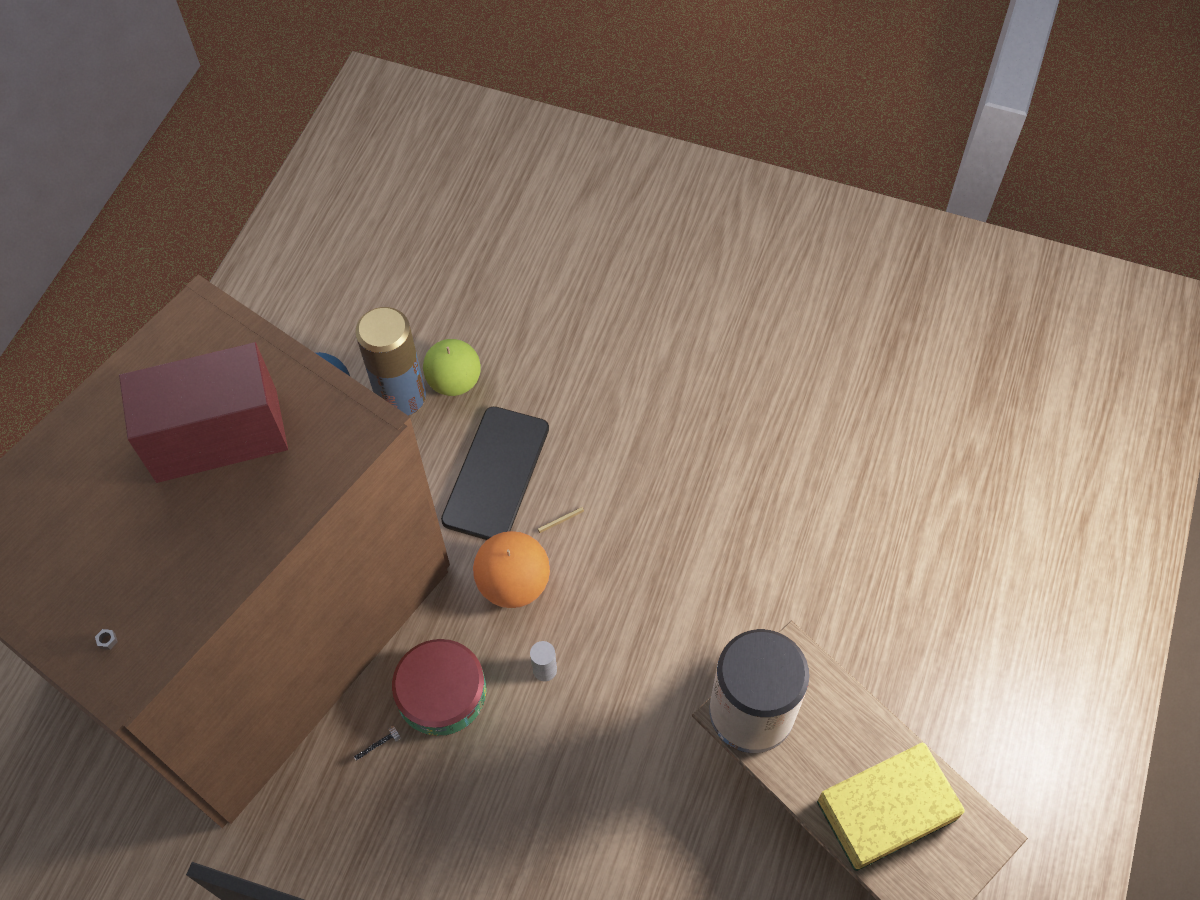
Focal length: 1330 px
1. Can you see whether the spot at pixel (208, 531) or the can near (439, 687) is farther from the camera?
can near (439, 687)
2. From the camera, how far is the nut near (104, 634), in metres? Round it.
1.0
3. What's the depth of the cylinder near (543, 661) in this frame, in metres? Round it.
1.2
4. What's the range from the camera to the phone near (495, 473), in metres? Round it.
1.4
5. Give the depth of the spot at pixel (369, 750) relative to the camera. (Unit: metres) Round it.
1.2
